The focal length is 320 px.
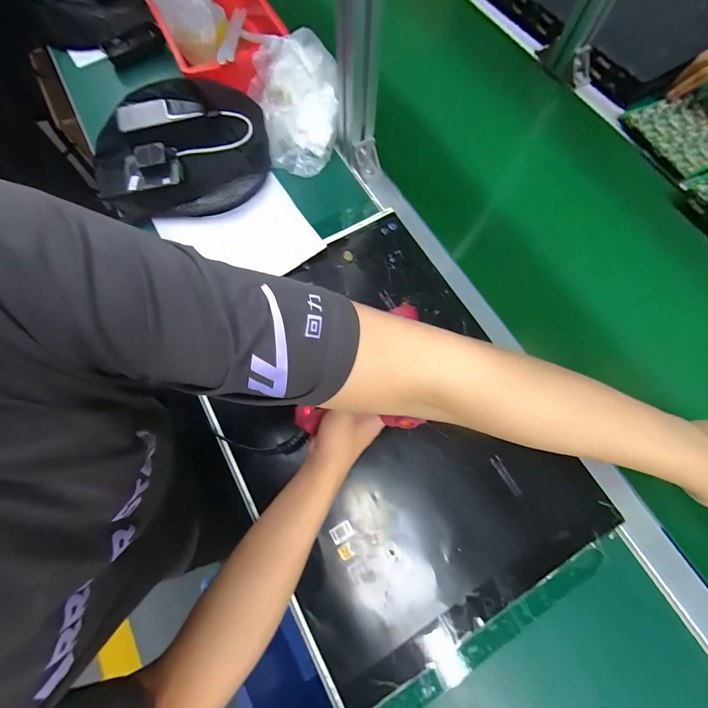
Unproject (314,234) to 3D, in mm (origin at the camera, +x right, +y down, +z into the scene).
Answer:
(-58, -178, 469)

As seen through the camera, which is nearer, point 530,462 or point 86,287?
point 86,287

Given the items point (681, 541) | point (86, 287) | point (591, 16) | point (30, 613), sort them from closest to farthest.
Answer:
1. point (86, 287)
2. point (30, 613)
3. point (681, 541)
4. point (591, 16)

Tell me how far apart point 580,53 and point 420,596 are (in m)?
0.864

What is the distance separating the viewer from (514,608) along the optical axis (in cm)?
33.0

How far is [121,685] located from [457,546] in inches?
12.64

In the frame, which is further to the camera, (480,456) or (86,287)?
(480,456)

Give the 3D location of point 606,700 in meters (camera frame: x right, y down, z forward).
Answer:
(0.247, 0.340, 0.310)

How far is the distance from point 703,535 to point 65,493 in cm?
66.8

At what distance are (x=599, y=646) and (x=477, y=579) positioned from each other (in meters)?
0.136

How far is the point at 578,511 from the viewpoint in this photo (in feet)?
1.175

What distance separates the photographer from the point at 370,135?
47.0 cm

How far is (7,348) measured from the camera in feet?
0.399

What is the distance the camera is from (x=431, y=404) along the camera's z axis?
210 millimetres

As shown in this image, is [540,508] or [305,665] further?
[305,665]

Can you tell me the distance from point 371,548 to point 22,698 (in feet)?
0.880

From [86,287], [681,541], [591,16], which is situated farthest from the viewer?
[591,16]

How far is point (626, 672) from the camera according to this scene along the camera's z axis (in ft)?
1.057

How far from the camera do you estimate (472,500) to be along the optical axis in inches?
14.36

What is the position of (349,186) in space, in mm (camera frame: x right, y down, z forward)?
(-7, -261, 491)

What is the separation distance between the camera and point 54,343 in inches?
5.13

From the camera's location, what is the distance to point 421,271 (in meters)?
0.456

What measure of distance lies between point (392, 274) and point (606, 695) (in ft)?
1.695
